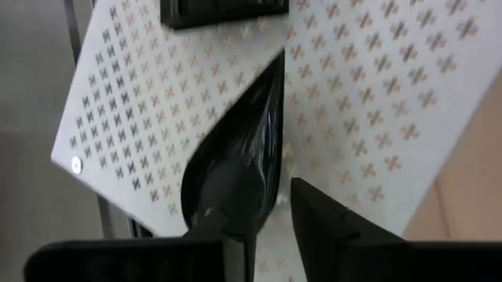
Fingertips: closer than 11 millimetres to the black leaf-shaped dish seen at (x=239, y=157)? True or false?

False.

